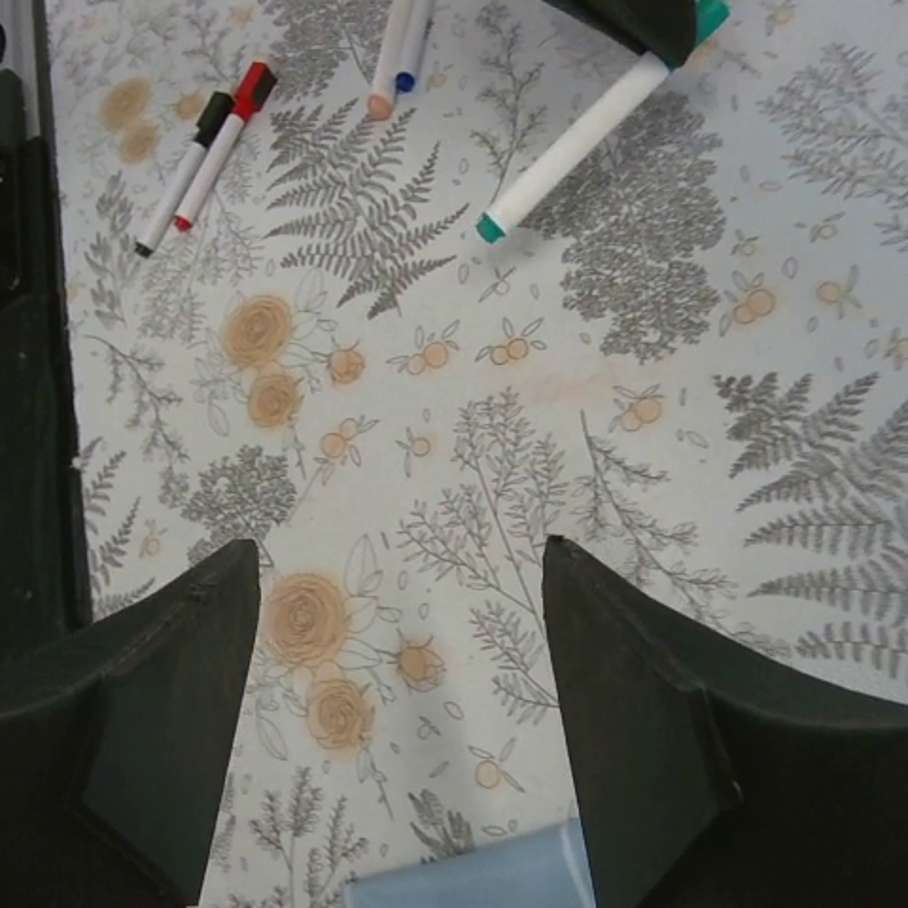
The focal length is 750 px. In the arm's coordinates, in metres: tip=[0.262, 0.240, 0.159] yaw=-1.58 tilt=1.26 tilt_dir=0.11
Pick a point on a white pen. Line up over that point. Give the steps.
White pen: at (220, 104)
Going straight down, the gripper lands at: (538, 646)
Gap right in the picture: about -0.157 m
Gap up in the picture: about 0.301 m
Picture right, in the arm's axes = (cos(yaw), sin(yaw)) = (cos(-1.58), sin(-1.58)) = (-0.009, -1.000)
Picture up, in the arm's axes = (-sin(yaw), cos(yaw)) = (1.000, -0.009)
Move = gap right * picture right + gap up * picture up = -0.157 * (-0.009, -1.000) + 0.301 * (1.000, -0.009) = (0.302, 0.154) m
New position = tip + move = (0.262, 0.240) + (0.302, 0.154) = (0.564, 0.394) m
Distance to move = sqrt(0.302^2 + 0.154^2) = 0.339 m
Lined up to begin with (within 0.02 m)? 0.339 >= 0.02, so no
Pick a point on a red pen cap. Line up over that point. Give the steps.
Red pen cap: at (258, 84)
Going straight down, the gripper lands at: (538, 646)
Gap right in the picture: about -0.134 m
Gap up in the picture: about 0.308 m
Picture right, in the arm's axes = (cos(yaw), sin(yaw)) = (cos(-1.58), sin(-1.58)) = (-0.009, -1.000)
Picture up, in the arm's axes = (-sin(yaw), cos(yaw)) = (1.000, -0.009)
Move = gap right * picture right + gap up * picture up = -0.134 * (-0.009, -1.000) + 0.308 * (1.000, -0.009) = (0.309, 0.131) m
New position = tip + move = (0.262, 0.240) + (0.309, 0.131) = (0.571, 0.371) m
Distance to move = sqrt(0.309^2 + 0.131^2) = 0.336 m
Lined up to begin with (within 0.02 m)? 0.336 >= 0.02, so no
